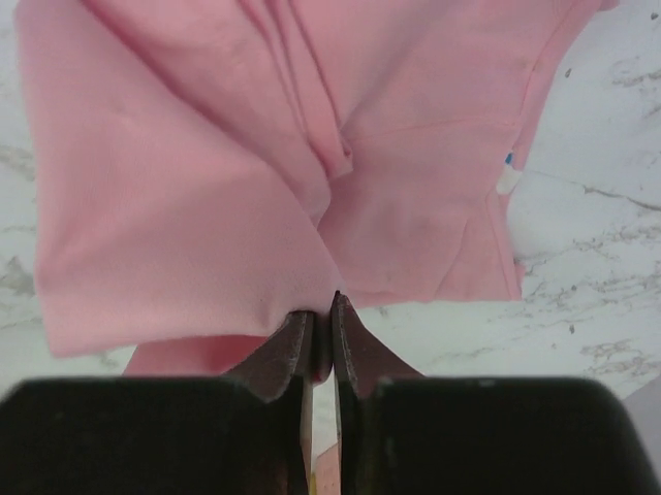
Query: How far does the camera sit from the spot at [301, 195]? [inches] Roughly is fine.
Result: About 8 in from the camera.
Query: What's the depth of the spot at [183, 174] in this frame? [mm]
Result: About 165 mm from the camera.
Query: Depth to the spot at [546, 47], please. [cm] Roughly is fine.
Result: 18 cm, roughly.
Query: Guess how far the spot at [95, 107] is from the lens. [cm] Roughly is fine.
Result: It's 16 cm away.
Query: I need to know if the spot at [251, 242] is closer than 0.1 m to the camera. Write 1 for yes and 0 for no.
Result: 0
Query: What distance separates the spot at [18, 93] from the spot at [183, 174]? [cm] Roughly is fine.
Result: Estimated: 9 cm.
